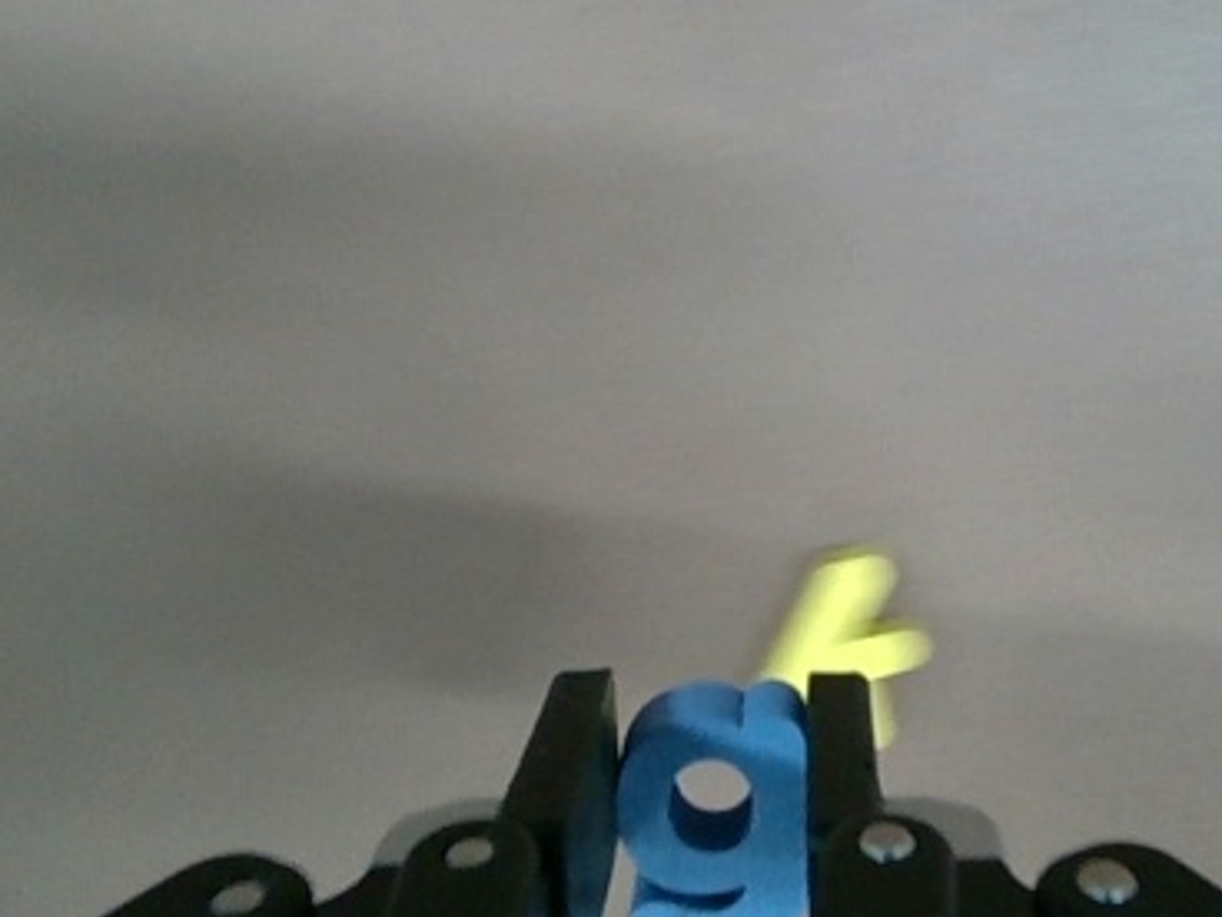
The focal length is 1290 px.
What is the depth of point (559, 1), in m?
0.223
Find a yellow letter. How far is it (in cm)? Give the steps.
Position in the image: (845, 632)
Edge pixels: (790, 601), (921, 667)
Size in pixels = √((921 − 790)² + (667 − 601)²) = 147 px
Actual size ≈ 2.8 cm
Distance = focal length × actual size / size in pixels = 1290 × 2.8 / 147 = 24.6 cm
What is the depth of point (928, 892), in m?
0.110
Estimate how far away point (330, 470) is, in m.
0.231
